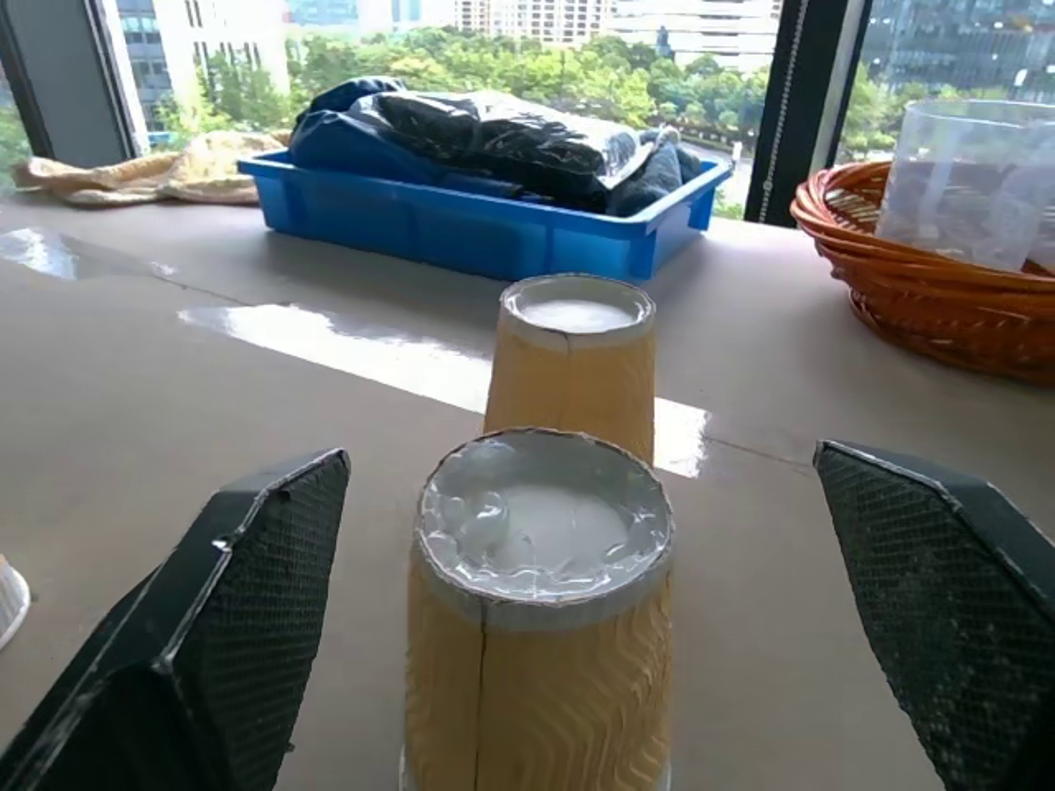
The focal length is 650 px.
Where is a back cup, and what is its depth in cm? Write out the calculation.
Pixel: (569, 361)
Edges: (493, 352), (654, 373)
Size in the image = sqrt((654 - 493)**2 + (373 - 352)**2) = 162 px
True size ~ 5.2 cm
Distance from the camera = focal length * true size / size in the image = 650 * 5.2 / 162 = 20.9 cm
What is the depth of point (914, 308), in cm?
33.8
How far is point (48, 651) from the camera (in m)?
0.194
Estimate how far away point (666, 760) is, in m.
0.134
